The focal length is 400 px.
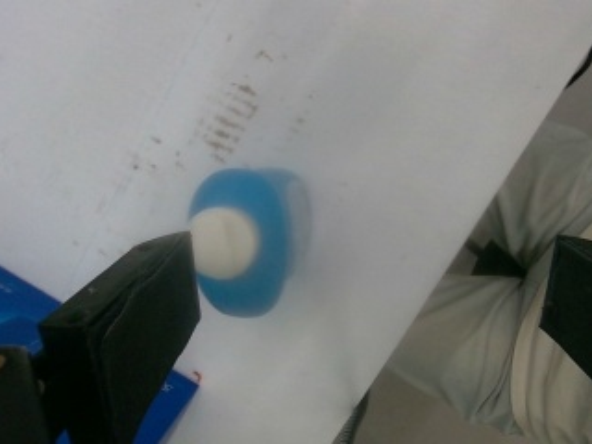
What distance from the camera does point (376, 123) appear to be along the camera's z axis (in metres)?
0.352

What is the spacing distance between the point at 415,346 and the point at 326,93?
13.19 inches

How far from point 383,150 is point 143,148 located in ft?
0.717

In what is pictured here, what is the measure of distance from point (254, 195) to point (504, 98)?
261 millimetres

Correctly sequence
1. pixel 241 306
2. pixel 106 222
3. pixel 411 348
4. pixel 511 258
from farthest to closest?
pixel 511 258 → pixel 411 348 → pixel 106 222 → pixel 241 306

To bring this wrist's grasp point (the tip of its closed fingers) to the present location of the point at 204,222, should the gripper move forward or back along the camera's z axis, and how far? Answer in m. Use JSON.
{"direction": "forward", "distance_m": 0.064}

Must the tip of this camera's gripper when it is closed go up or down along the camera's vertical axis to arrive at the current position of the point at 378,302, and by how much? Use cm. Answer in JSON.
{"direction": "down", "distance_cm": 6.7}

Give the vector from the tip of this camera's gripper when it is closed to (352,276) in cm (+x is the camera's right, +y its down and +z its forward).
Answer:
(3.3, 4.3, 25.6)

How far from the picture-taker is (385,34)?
0.343 m

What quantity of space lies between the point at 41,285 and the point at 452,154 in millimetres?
405

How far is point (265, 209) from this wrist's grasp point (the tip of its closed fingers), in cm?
9.8

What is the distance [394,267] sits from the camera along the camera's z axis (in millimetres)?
363

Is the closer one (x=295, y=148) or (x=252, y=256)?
(x=252, y=256)

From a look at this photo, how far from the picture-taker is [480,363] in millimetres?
475

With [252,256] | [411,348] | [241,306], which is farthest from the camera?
[411,348]

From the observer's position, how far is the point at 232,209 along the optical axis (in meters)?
0.184

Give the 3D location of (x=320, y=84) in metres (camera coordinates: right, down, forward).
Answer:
(0.023, -0.122, 0.354)

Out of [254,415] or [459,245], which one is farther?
[254,415]

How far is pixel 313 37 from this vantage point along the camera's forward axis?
351 millimetres

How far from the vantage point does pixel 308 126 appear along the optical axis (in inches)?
14.15

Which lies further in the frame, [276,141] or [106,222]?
[106,222]

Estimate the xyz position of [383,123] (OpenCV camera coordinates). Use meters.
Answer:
(0.078, -0.088, 0.351)

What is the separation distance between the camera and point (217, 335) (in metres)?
0.389

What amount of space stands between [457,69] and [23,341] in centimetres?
42.4

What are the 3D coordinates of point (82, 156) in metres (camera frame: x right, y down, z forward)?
(-0.196, -0.061, 0.387)

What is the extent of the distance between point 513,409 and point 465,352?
92 millimetres

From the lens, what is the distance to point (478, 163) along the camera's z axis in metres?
0.346
